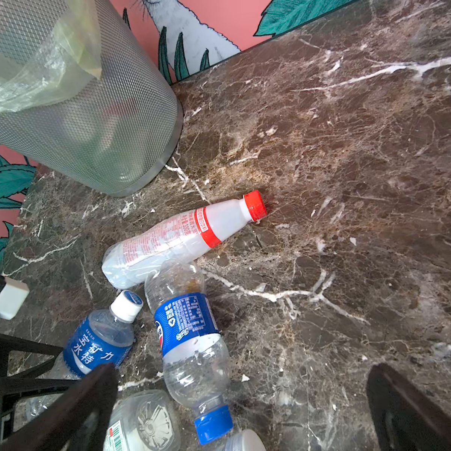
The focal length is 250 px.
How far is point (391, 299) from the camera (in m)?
0.215
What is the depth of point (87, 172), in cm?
37.2
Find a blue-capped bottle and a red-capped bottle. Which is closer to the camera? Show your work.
Blue-capped bottle: pixel (191, 332), depth: about 23.1 cm
Red-capped bottle: pixel (179, 234), depth: about 28.1 cm
Compare the depths: 23.1 < 28.1
Closer to the camera: blue-capped bottle
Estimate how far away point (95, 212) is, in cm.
46.6
